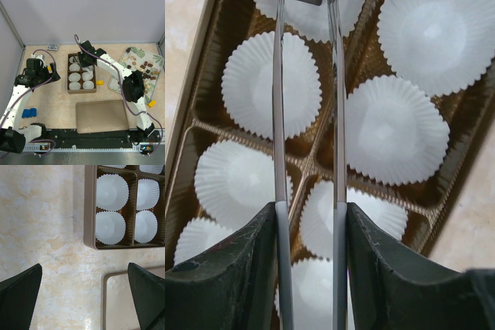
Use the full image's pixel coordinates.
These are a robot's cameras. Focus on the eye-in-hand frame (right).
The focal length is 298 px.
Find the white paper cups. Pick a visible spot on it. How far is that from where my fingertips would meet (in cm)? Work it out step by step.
Where the fingertips would meet: at (313, 208), depth ≈ 14.9 cm
White paper cups: at (390, 131), depth ≈ 24.5 cm
Forward = object depth − fingertip depth = 24.5 − 14.9 = 9.6 cm
Right of the fingertips ≈ 6.1 cm
Down from the fingertips ≈ -5.0 cm
Total distance = √(forward² + right² + down²) = √(9.6² + 6.1² + (-5.0)²) = 12.4 cm
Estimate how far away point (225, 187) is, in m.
0.268
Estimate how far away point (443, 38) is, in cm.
22.7
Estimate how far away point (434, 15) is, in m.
0.220
